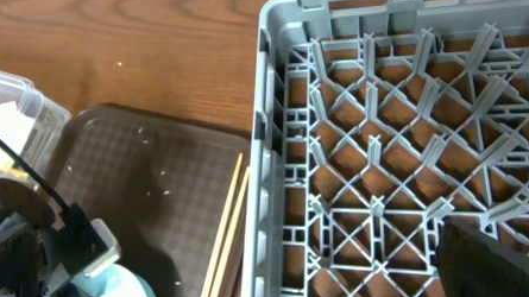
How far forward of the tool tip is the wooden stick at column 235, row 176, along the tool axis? Approximately 31.3 cm
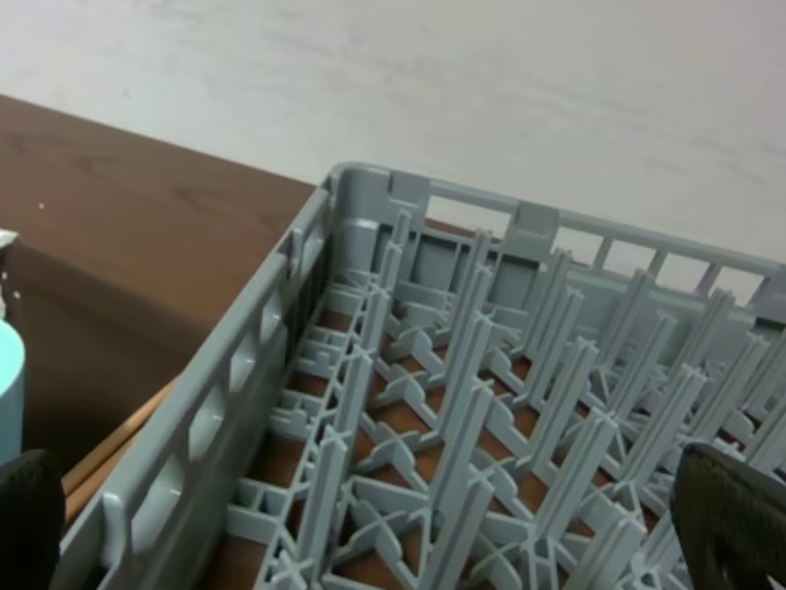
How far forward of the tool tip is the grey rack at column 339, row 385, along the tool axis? Approximately 22.2 cm
